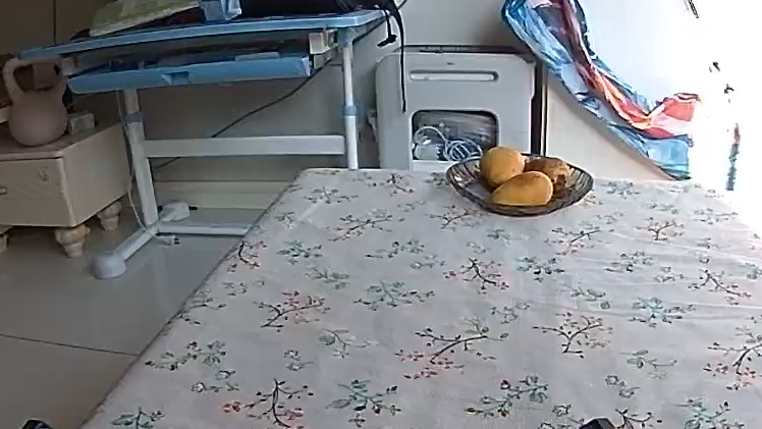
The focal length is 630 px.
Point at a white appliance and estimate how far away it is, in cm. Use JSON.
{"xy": [444, 105], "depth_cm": 135.9}
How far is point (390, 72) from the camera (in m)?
1.346
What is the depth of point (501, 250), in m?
0.515
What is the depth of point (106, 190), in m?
1.651
